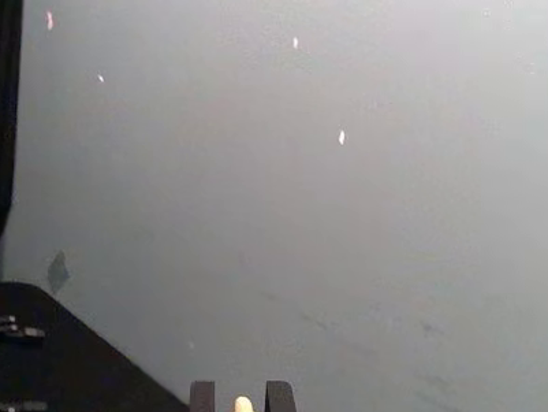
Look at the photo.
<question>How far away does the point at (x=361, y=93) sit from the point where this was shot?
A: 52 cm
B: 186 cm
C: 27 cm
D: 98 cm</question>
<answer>A</answer>
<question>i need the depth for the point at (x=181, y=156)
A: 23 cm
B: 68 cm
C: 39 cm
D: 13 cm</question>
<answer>B</answer>
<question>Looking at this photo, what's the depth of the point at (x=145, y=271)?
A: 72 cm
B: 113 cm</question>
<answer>A</answer>
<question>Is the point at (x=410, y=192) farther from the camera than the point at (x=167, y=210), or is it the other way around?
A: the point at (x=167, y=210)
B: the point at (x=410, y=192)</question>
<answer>A</answer>
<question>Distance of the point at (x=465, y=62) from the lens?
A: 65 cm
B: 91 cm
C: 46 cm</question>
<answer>C</answer>
